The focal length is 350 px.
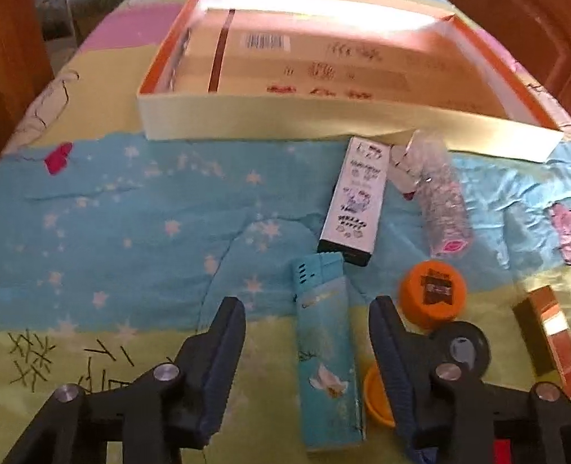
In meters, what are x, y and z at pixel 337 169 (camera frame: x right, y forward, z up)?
(0.029, 0.190, 0.035)

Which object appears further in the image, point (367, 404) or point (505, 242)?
point (505, 242)

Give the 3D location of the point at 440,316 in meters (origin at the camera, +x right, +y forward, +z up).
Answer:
(0.064, 0.132, -0.036)

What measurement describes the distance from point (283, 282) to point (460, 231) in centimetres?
8.7

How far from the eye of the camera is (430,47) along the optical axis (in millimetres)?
301

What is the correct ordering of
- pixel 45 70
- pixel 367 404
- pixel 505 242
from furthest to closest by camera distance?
pixel 45 70, pixel 505 242, pixel 367 404

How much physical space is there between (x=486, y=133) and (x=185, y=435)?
0.232 metres

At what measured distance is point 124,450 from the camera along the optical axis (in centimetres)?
5.3

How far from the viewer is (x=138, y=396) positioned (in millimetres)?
69

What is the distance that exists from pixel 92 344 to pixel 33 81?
23.0 centimetres

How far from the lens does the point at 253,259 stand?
0.511 ft

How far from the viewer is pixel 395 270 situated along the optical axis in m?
0.158

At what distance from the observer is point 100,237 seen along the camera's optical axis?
152 mm

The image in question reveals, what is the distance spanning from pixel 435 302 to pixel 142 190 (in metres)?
0.153

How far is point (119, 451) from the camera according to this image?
0.330ft

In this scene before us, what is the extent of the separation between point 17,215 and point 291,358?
0.165 meters

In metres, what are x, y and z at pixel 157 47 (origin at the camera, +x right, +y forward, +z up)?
(-0.117, 0.262, 0.162)

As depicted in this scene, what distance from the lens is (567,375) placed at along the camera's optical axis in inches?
4.32

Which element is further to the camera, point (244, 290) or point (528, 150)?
point (528, 150)

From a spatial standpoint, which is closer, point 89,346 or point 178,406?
point 178,406

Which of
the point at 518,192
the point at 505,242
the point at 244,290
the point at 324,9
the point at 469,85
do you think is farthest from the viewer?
the point at 324,9

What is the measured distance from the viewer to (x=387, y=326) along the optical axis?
0.305ft

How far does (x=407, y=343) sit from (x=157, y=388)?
6.4cm
